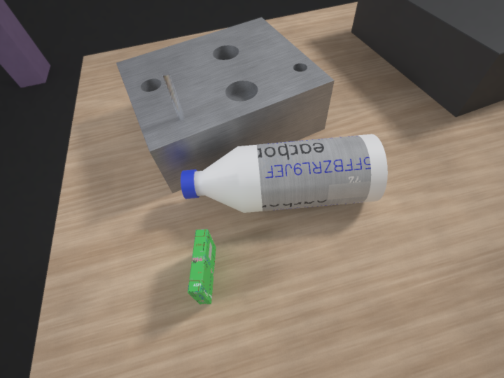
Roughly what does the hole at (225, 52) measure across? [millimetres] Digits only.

34

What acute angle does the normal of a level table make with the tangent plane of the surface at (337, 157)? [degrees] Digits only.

75

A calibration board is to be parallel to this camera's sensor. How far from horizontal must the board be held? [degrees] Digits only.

34

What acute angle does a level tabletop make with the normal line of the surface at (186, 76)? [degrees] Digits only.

90

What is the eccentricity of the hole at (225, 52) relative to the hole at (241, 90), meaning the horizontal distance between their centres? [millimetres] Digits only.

83

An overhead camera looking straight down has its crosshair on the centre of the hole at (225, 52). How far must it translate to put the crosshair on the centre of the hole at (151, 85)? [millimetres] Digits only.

104

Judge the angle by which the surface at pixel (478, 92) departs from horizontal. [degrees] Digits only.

90

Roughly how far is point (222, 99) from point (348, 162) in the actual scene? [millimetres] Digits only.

149

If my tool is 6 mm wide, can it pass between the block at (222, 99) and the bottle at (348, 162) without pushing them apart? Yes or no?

yes

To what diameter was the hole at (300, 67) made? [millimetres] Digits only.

17

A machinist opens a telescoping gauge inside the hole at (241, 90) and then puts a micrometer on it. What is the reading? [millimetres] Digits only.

37

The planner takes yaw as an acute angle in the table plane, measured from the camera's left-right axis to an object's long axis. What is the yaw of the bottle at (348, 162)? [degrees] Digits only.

3

